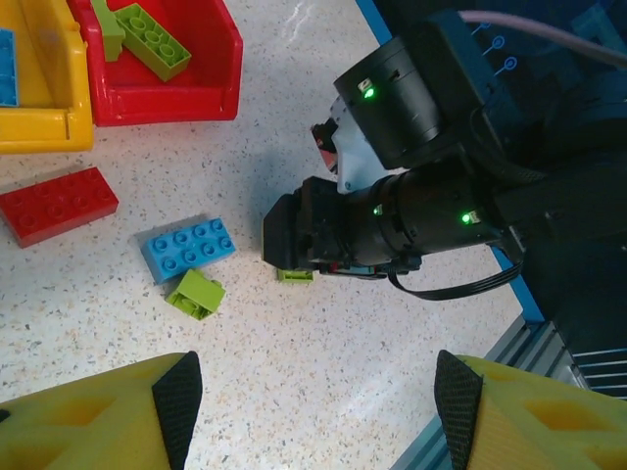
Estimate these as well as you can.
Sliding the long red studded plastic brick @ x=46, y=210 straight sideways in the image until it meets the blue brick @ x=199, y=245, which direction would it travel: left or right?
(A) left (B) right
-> (B)
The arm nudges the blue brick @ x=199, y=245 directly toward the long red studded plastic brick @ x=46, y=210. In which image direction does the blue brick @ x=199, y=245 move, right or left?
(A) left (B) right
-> (A)
